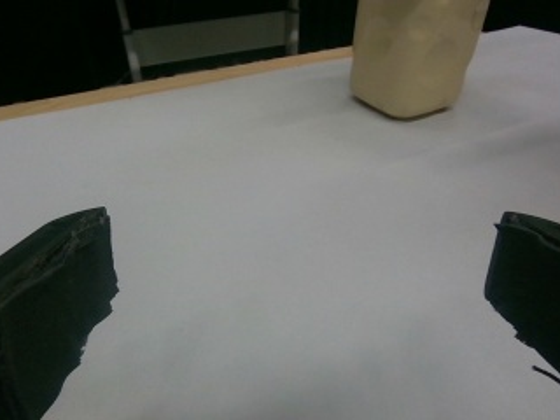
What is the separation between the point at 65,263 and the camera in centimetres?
6.7

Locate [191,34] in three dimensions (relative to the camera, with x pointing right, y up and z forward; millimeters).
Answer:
(-383, 760, 1622)

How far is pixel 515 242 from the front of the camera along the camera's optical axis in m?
0.084

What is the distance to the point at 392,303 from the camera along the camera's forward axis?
7.25 inches

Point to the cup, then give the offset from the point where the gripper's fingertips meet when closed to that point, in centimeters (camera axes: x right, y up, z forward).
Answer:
[417, 55], offset (10.2, 12.8, 18.5)

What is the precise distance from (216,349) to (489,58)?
0.489 metres

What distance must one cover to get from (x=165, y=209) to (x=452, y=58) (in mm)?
258

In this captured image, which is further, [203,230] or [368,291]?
[203,230]

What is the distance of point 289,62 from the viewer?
1.703 feet

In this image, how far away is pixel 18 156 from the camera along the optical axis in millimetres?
288

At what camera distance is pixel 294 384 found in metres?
0.152

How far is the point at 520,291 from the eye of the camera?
84mm

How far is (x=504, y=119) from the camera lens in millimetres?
342

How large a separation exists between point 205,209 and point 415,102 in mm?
204

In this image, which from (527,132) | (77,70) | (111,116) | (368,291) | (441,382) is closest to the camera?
(441,382)

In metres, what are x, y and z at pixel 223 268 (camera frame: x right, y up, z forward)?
(-0.030, -0.031, 0.200)

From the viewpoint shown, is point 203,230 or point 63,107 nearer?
point 203,230

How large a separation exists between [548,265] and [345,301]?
11.5cm
